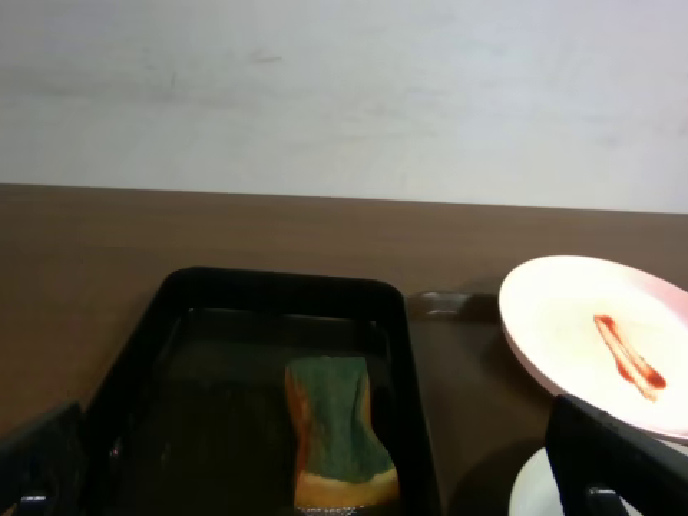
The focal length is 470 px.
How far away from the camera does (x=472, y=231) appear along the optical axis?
1.880ft

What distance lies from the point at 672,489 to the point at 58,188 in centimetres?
66.7

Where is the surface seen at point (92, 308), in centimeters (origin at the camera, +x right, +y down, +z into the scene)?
(-21.2, 4.3, 37.9)

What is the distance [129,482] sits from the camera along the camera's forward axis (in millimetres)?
250

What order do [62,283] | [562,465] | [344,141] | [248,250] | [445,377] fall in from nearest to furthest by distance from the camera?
[562,465], [445,377], [62,283], [248,250], [344,141]

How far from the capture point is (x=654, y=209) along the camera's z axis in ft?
2.242

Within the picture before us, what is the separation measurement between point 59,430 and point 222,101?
0.538 meters

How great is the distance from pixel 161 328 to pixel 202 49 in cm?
35.2

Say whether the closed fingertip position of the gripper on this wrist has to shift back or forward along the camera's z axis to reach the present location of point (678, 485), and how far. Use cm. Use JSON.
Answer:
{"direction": "back", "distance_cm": 2.6}

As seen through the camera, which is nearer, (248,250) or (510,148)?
(248,250)

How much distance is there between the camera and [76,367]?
320 mm

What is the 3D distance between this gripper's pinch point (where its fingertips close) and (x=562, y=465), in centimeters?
5.1

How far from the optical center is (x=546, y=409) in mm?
331

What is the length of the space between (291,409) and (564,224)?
0.481 metres

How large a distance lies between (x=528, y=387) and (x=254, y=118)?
0.429m

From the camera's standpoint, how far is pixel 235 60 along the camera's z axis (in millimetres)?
540

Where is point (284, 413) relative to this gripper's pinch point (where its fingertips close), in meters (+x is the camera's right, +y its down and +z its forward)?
(-0.033, 0.068, 0.208)

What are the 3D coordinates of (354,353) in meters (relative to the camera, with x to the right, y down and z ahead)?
(0.008, 0.073, 0.359)

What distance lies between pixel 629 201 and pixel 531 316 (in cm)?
39.4

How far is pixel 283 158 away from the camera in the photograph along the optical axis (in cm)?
60.1

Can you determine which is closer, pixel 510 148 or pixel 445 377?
pixel 445 377

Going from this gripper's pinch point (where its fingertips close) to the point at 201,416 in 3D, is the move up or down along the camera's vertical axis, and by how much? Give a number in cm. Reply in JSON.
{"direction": "down", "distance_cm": 6.8}

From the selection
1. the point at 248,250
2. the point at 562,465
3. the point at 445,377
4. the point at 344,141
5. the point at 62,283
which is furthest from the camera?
the point at 344,141

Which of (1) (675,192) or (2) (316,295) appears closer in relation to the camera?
(2) (316,295)

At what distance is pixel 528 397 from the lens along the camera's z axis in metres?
0.338

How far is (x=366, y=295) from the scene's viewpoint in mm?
378

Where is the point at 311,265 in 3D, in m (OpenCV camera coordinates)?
(-0.033, 0.008, 0.471)
